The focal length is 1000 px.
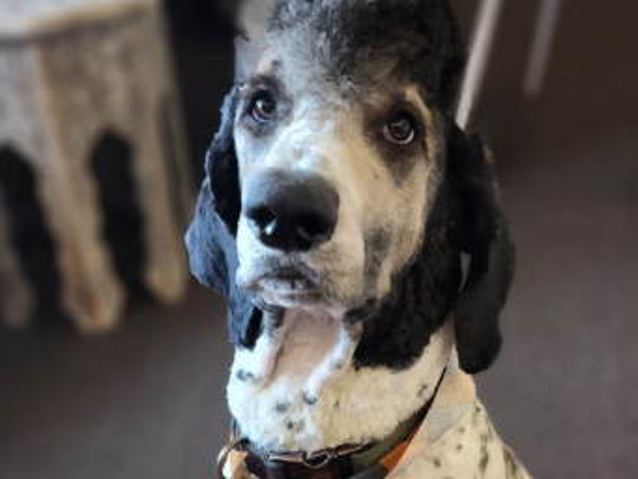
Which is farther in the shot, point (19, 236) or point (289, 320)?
point (19, 236)

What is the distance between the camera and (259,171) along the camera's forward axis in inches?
22.3

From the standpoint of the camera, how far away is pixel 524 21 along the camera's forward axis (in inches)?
132

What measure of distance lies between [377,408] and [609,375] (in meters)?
1.14

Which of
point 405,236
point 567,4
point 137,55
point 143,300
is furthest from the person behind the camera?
point 567,4

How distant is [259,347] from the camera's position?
27.9 inches

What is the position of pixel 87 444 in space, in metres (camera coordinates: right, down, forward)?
(-0.37, 0.33, 1.67)

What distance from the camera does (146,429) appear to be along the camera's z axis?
5.54ft

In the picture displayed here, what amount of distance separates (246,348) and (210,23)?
265cm

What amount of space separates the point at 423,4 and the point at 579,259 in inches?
61.3

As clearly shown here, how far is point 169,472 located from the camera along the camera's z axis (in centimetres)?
160

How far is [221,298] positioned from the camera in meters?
2.01

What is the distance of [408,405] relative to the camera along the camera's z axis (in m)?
0.71

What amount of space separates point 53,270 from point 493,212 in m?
1.64

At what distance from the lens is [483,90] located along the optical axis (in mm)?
2881

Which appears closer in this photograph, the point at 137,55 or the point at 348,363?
the point at 348,363

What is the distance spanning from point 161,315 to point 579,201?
3.25 feet

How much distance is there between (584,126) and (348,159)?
221cm

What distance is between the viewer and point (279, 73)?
63 centimetres

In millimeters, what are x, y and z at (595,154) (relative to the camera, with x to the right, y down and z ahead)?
(707, -218, 2520)

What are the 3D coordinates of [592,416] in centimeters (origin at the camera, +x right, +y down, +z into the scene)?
(45, 29, 164)

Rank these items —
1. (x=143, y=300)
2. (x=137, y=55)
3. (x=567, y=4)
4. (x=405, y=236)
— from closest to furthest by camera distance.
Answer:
1. (x=405, y=236)
2. (x=137, y=55)
3. (x=143, y=300)
4. (x=567, y=4)

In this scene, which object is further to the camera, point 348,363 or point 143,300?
point 143,300
